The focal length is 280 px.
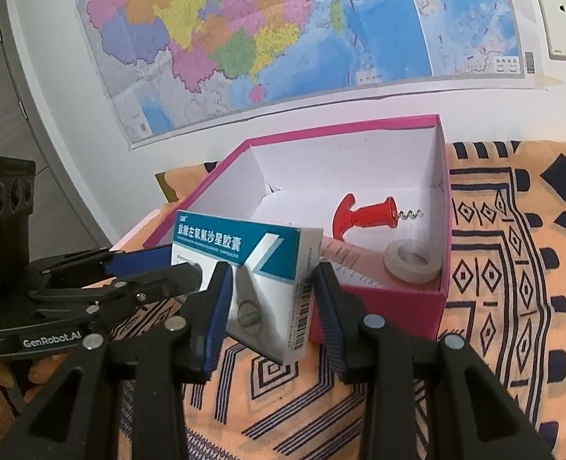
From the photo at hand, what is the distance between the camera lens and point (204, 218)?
0.163m

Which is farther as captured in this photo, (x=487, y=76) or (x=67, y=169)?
(x=67, y=169)

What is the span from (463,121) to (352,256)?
23.5 cm

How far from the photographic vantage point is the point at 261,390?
22.0 centimetres

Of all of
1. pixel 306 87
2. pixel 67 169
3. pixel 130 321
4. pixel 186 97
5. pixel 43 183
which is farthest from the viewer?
pixel 67 169

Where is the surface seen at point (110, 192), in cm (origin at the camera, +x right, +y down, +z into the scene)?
(-73.1, -14.3, 101.3)

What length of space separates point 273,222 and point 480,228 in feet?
0.930

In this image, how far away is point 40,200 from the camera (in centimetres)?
97.2

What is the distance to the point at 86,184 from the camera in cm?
115.7

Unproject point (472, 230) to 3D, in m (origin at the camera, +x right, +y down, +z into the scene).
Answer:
(0.220, 0.007, 0.268)

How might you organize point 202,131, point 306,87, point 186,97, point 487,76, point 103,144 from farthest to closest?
point 103,144 > point 202,131 > point 186,97 > point 306,87 > point 487,76

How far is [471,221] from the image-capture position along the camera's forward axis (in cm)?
27.7

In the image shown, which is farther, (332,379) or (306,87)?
(306,87)

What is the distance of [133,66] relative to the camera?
1.608 feet

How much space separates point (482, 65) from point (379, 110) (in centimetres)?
16.2

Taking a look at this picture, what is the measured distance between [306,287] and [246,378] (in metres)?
0.167

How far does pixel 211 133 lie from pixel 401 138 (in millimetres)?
369

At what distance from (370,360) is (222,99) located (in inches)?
18.98

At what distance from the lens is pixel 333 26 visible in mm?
287

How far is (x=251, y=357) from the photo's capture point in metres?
0.252

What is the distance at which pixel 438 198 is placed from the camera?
1.033 feet

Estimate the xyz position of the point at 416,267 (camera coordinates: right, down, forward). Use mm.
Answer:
(122, 37, 232)

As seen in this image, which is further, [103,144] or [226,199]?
[103,144]
